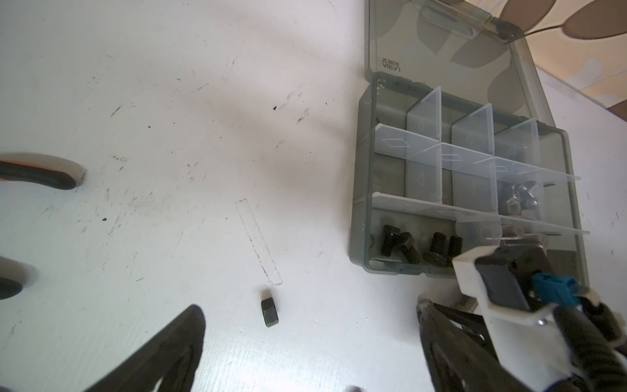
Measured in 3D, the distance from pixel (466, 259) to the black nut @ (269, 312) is 174 millimetres.
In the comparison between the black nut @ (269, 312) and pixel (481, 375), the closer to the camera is pixel (481, 375).
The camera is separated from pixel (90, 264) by 187 millimetres.
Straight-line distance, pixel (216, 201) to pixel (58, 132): 147 millimetres.
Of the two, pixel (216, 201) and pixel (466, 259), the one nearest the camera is pixel (466, 259).
